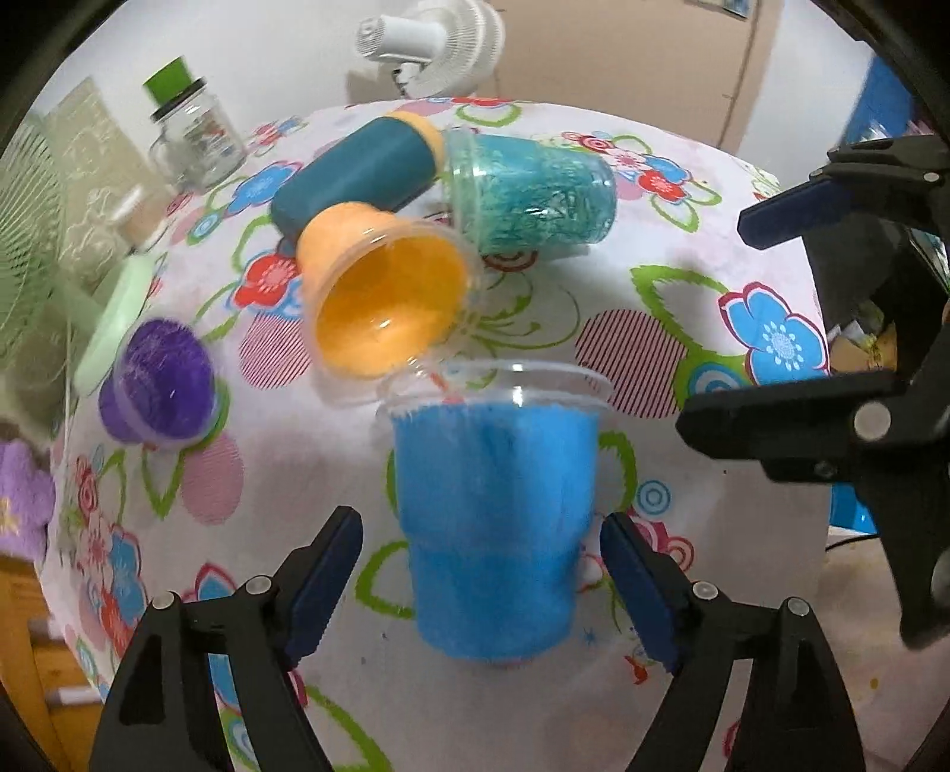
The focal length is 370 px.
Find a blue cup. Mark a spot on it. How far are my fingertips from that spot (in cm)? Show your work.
Where the fingertips would meet: pixel (477, 508), depth ≈ 13.1 cm
Blue cup: pixel (496, 467), depth ≈ 8.5 cm
Forward = object depth − fingertip depth = 8.5 − 13.1 = -4.6 cm
Right of the fingertips ≈ 0.4 cm
Down from the fingertips ≈ -2.2 cm
Total distance = √(forward² + right² + down²) = √((-4.6)² + 0.4² + (-2.2)²) = 5.1 cm
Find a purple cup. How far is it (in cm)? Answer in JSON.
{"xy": [179, 416], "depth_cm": 15.1}
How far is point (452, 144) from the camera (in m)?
0.133
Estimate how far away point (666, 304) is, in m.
0.171
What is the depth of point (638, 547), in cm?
9.0
